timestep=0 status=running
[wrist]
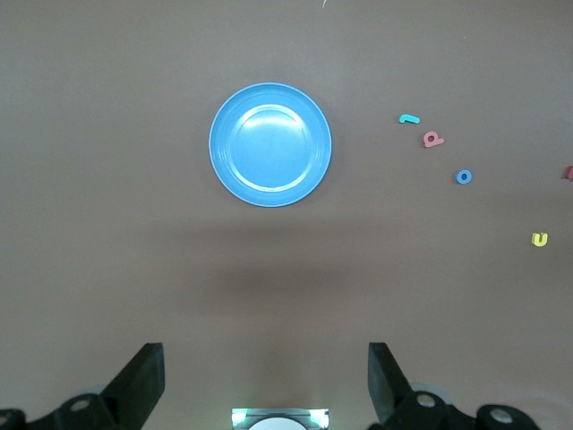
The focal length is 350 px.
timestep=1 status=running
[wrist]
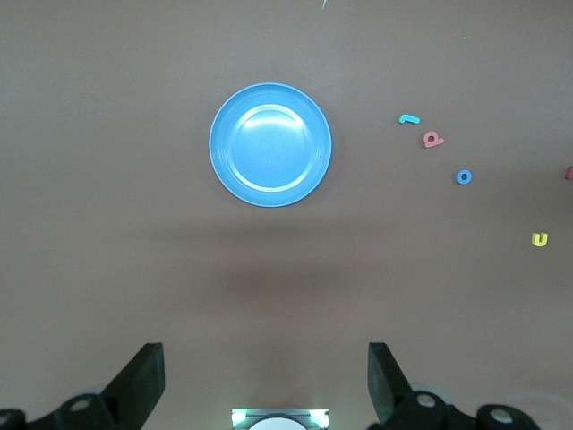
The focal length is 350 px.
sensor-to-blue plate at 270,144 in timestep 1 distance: 579 millimetres
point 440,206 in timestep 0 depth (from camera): 613 millimetres
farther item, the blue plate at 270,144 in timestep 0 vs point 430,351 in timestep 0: point 430,351 in timestep 0
